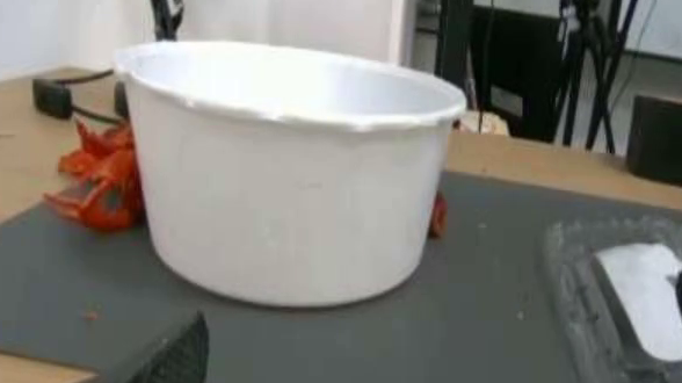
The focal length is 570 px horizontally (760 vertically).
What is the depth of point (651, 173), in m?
0.721
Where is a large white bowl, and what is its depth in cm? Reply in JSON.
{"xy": [294, 160], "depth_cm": 28.8}
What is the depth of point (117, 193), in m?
0.386
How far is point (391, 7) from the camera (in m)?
0.753
